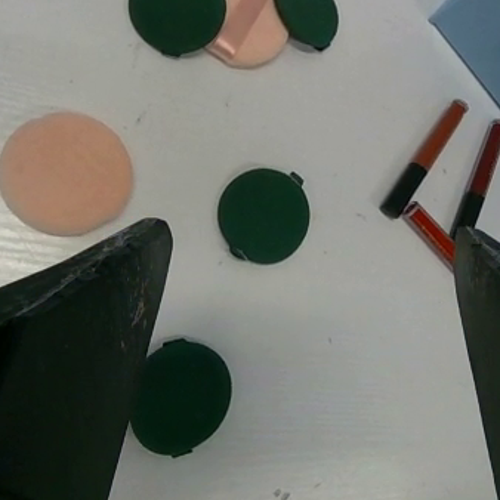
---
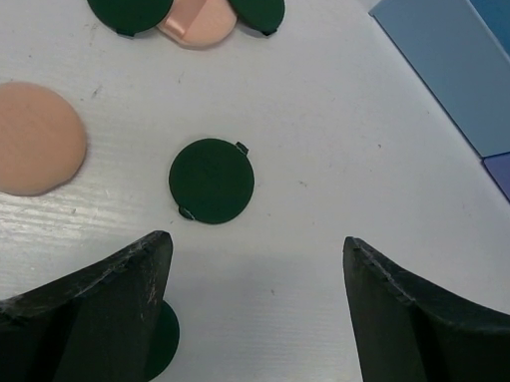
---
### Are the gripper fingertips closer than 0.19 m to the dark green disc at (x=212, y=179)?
yes

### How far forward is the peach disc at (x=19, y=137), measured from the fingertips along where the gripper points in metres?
0.067 m

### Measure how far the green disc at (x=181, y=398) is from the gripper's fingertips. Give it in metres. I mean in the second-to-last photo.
0.179 m

